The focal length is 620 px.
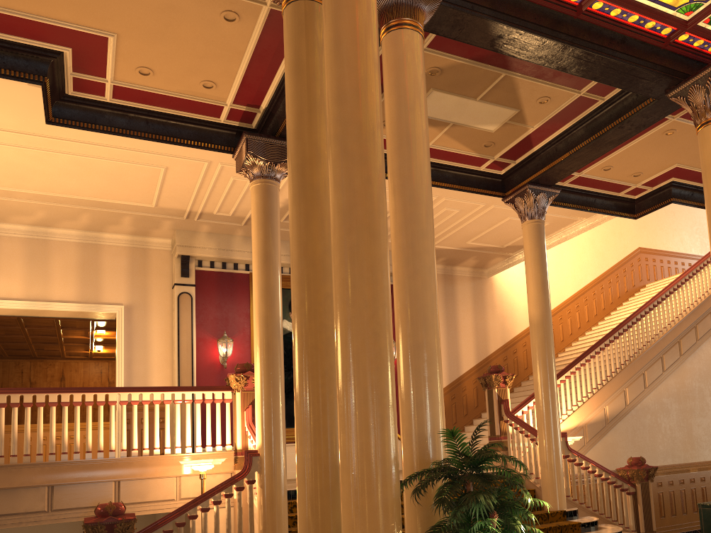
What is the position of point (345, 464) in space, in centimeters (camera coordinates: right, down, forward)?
(-5, 111, 336)

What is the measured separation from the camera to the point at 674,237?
1867 centimetres

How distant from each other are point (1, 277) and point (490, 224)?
351 inches

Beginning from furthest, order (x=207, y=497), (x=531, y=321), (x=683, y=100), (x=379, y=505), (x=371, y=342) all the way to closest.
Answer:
1. (x=531, y=321)
2. (x=683, y=100)
3. (x=207, y=497)
4. (x=371, y=342)
5. (x=379, y=505)

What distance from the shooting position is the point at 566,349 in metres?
15.8

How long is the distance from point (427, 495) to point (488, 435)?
20.0ft

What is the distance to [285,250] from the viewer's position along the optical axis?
506 inches

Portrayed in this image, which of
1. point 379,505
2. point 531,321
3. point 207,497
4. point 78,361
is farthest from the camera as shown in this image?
point 78,361

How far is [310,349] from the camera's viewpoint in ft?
14.0

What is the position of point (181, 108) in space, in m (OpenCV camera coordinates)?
(-2.09, -1.84, 8.05)

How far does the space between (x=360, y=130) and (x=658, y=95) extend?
5.10 metres

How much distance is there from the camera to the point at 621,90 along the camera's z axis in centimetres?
784

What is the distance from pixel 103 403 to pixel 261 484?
2348 mm

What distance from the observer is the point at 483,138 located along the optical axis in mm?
8909

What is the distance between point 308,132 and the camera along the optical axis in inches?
186

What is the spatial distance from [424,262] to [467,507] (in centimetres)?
196

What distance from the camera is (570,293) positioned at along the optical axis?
53.8 ft

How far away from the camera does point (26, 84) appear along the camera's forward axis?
7.74 meters

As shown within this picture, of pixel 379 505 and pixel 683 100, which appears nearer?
pixel 379 505

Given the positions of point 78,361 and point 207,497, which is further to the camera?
point 78,361

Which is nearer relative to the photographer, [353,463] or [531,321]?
[353,463]

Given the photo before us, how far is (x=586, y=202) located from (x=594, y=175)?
75cm

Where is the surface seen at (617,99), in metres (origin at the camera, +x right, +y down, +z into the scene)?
(3.26, -2.07, 7.96)
